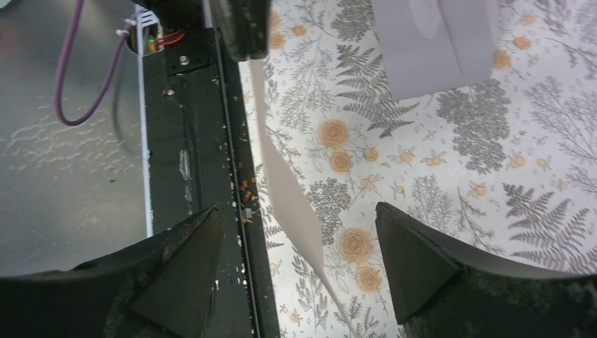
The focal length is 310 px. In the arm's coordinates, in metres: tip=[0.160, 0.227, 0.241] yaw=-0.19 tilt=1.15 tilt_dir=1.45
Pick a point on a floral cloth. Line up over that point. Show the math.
Floral cloth: at (475, 154)
Where the gripper would land: (331, 238)
Error right in the picture ≈ 0.181 m
Error up in the picture ≈ 0.099 m
Picture right, in the arm's axes = (cos(yaw), sin(yaw)) = (cos(-0.19), sin(-0.19)) = (0.982, -0.189)
Picture up, in the arm's axes = (-sin(yaw), cos(yaw)) = (0.189, 0.982)
Move = error right * picture right + error up * picture up = 0.181 * (0.982, -0.189) + 0.099 * (0.189, 0.982) = (0.196, 0.063) m
Target = tip + move = (0.160, 0.227) + (0.196, 0.063) = (0.356, 0.290) m
Length of the move = sqrt(0.196^2 + 0.063^2) = 0.206 m
Lined up before the move (within 0.02 m)? 0.206 >= 0.02, so no
